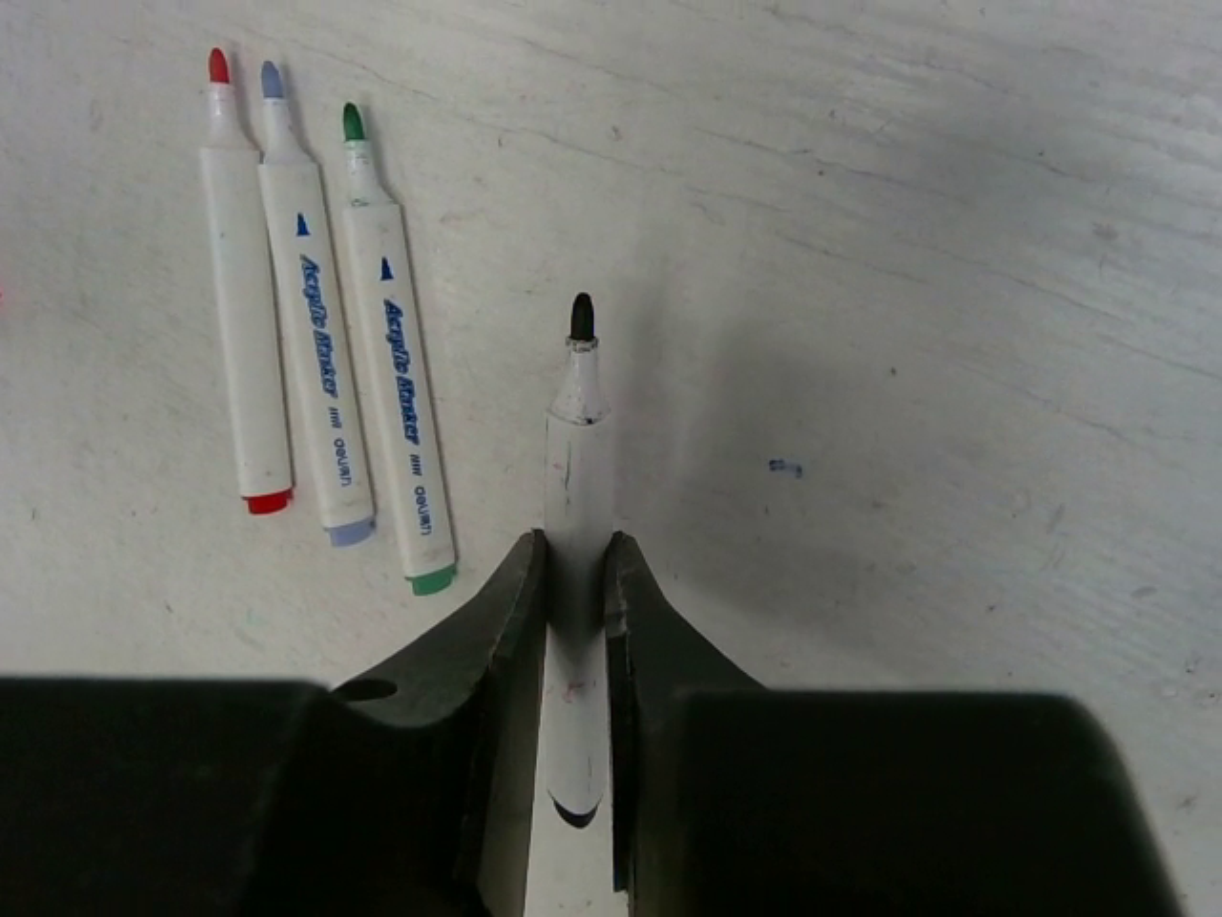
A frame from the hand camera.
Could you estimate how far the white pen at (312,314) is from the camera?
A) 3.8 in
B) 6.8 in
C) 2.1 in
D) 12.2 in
B
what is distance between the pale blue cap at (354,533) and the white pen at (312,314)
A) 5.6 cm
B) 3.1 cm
A
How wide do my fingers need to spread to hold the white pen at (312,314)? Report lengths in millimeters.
13 mm
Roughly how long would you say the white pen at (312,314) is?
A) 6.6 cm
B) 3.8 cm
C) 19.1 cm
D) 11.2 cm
D
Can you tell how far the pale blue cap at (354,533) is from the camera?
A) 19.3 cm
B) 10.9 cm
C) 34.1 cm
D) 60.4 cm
A
